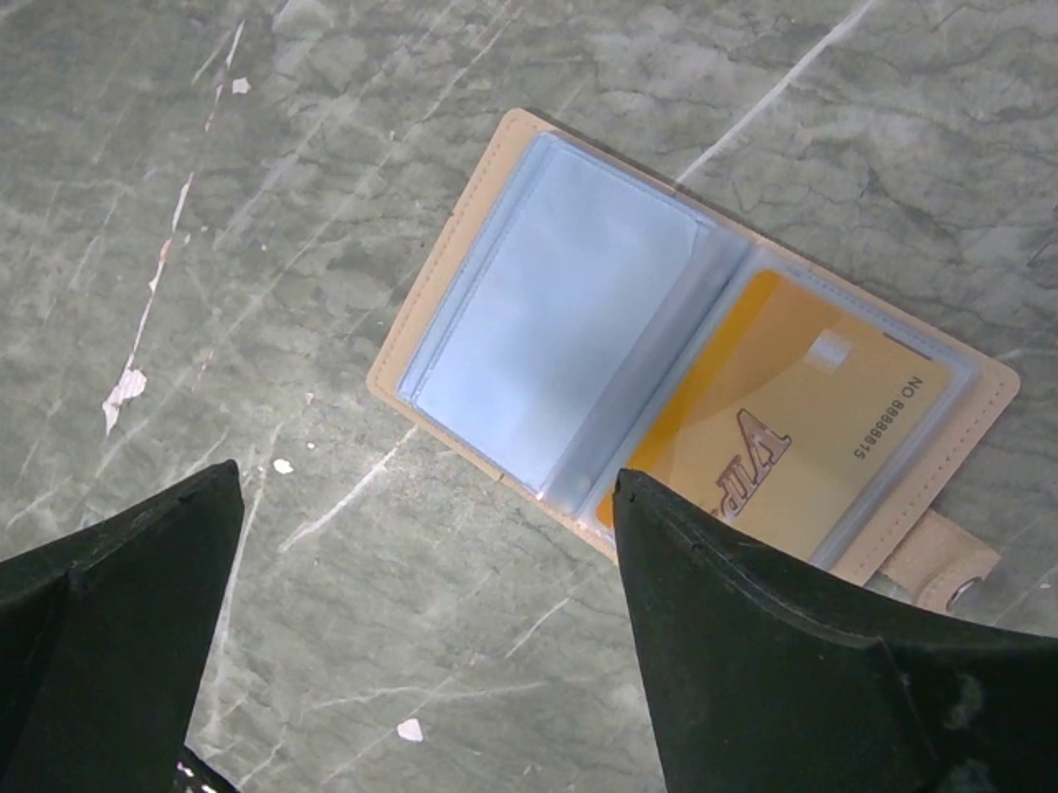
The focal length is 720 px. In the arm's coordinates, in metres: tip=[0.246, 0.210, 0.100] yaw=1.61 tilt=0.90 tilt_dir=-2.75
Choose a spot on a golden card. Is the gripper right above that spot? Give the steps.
Golden card: pixel (805, 395)
Going straight down, the gripper lands at: (538, 441)
Error right in the image ≈ 0.075 m
Error up in the image ≈ 0.015 m
Image right, in the arm's axes = (cos(yaw), sin(yaw)) = (cos(1.61), sin(1.61)) = (-0.039, 0.999)
Image up, in the arm's axes = (-sin(yaw), cos(yaw)) = (-0.999, -0.039)
Move = error right × image right + error up × image up = 0.075 × (-0.039, 0.999) + 0.015 × (-0.999, -0.039) = (-0.018, 0.074) m
Target = tip + move = (0.246, 0.210) + (-0.018, 0.074) = (0.228, 0.284) m
Distance to move = √((-0.018)² + 0.074²) = 0.076 m
Lined up (within 0.02 m)? 0.076 ≥ 0.02, so no
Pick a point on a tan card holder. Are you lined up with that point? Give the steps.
Tan card holder: pixel (908, 544)
Going straight down, the gripper lands at: (538, 441)
Error right in the image ≈ 0.102 m
Error up in the image ≈ -0.025 m
Image right, in the arm's axes = (cos(yaw), sin(yaw)) = (cos(1.61), sin(1.61)) = (-0.039, 0.999)
Image up, in the arm's axes = (-sin(yaw), cos(yaw)) = (-0.999, -0.039)
Move = error right × image right + error up × image up = 0.102 × (-0.039, 0.999) + (-0.025) × (-0.999, -0.039) = (0.021, 0.103) m
Target = tip + move = (0.246, 0.210) + (0.021, 0.103) = (0.267, 0.313) m
Distance to move = √(0.021² + 0.103²) = 0.105 m
Lined up (within 0.02 m)? 0.105 ≥ 0.02, so no
